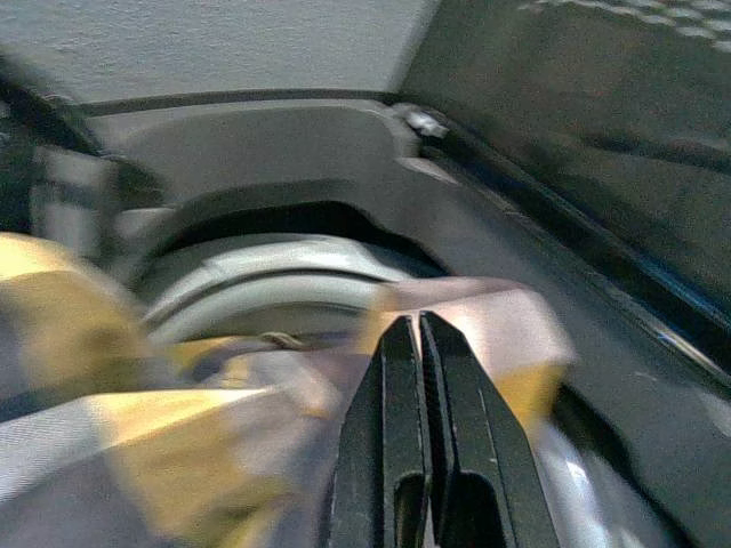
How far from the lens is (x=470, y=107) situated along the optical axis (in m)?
0.377

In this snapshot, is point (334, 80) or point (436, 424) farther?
point (334, 80)

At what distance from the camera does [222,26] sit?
30.3 centimetres

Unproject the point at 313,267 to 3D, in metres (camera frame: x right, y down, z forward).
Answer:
(-0.047, 0.000, 0.402)

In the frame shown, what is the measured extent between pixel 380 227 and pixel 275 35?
0.569 feet

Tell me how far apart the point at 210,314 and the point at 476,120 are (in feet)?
0.871

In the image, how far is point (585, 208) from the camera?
323 millimetres

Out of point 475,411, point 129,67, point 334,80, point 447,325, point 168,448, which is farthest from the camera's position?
point 334,80

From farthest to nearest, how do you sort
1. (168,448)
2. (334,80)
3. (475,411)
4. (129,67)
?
1. (334,80)
2. (129,67)
3. (168,448)
4. (475,411)

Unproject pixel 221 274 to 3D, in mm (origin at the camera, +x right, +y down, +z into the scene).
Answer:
(-117, 5, 368)

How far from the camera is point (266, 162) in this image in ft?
1.166

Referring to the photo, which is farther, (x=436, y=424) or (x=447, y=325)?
(x=447, y=325)

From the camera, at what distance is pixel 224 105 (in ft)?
1.043

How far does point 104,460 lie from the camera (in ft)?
0.389

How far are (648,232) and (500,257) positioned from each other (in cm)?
9.4

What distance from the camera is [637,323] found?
0.936 ft

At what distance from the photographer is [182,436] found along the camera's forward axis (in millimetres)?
131

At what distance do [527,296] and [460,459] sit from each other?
0.284 feet

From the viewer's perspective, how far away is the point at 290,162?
14.45 inches

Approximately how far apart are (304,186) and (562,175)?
0.660 ft

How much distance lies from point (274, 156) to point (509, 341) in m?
0.272

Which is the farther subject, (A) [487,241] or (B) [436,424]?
(A) [487,241]

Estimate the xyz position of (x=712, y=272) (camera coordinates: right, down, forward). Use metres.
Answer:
(0.204, 0.003, 0.272)
